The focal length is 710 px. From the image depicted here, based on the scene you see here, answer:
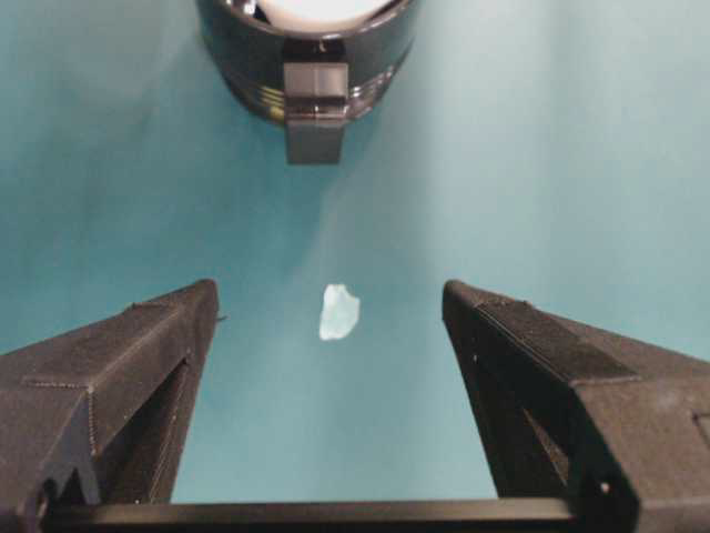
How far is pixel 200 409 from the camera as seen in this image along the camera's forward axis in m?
0.220

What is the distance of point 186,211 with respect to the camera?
0.233 m

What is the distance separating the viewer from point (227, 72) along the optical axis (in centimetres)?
22.8

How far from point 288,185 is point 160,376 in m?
0.124

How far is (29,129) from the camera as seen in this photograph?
236mm

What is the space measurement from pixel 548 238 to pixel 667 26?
9.6 centimetres

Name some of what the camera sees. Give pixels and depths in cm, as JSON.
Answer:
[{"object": "small pale scrap", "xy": [340, 312], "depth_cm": 22.9}]

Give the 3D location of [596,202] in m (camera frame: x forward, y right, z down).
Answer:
(0.242, 0.087, -0.020)

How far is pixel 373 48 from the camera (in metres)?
0.200

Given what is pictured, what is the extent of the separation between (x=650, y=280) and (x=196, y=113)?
0.164 m

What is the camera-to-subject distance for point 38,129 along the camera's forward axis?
0.236 m

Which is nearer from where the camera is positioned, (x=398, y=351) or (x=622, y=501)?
(x=622, y=501)

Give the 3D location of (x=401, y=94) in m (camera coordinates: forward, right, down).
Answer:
(0.247, 0.021, -0.058)

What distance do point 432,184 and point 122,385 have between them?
0.514ft

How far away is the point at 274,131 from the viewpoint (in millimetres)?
241

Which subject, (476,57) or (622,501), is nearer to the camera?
(622,501)

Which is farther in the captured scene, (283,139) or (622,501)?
(283,139)

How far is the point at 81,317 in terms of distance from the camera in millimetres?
224
